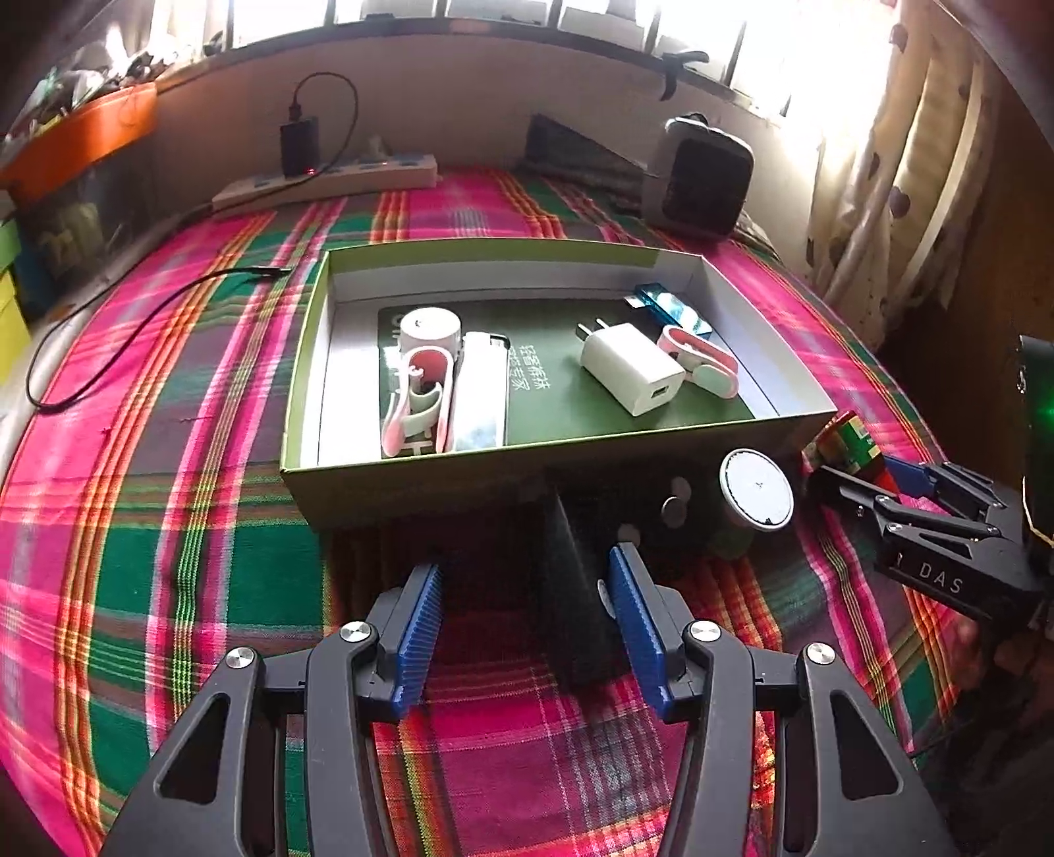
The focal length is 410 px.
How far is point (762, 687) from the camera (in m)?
0.062
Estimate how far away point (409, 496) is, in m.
0.118
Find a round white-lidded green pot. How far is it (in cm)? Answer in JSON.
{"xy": [756, 490], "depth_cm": 12.7}
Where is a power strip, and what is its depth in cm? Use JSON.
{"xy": [330, 182], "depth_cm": 31.8}
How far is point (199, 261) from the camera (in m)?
0.231
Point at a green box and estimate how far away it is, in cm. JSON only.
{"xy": [409, 485], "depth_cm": 11.4}
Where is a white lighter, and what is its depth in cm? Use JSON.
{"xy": [481, 389], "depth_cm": 16.2}
